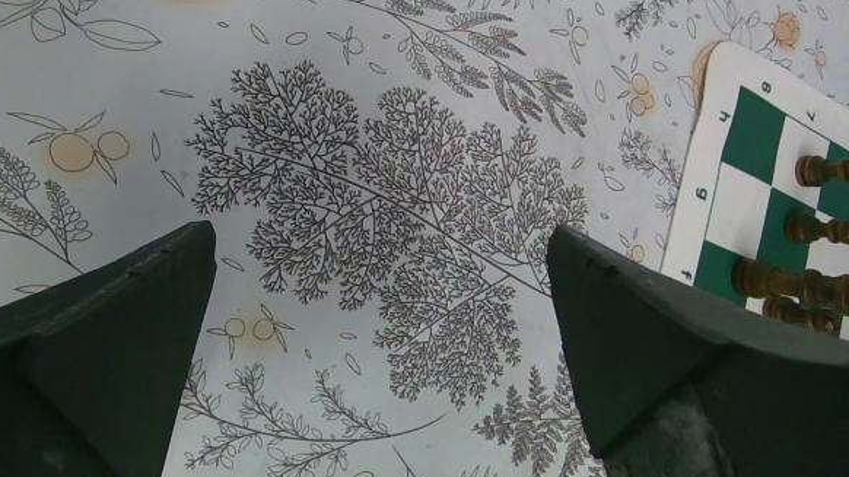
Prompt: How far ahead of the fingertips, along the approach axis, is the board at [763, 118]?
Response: Around 11.1 centimetres.

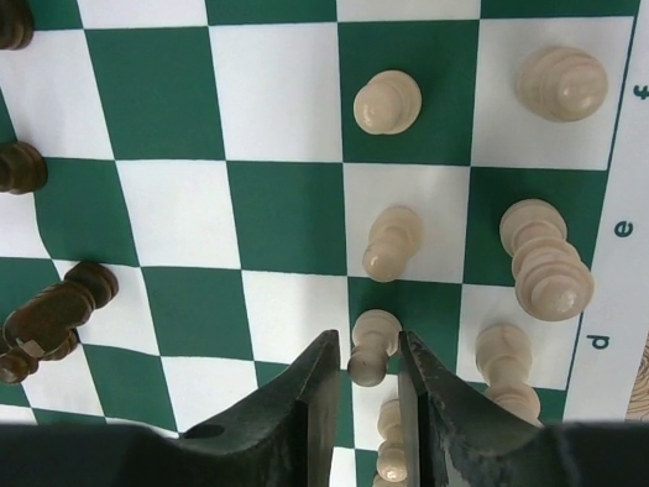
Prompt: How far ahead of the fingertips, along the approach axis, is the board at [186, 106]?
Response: Around 5.2 centimetres.

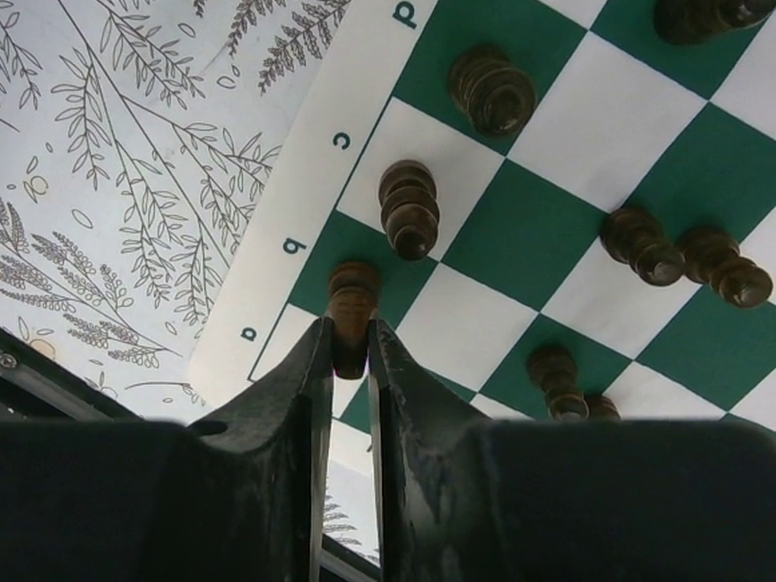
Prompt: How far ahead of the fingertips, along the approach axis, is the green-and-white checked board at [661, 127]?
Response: Around 3.7 centimetres.

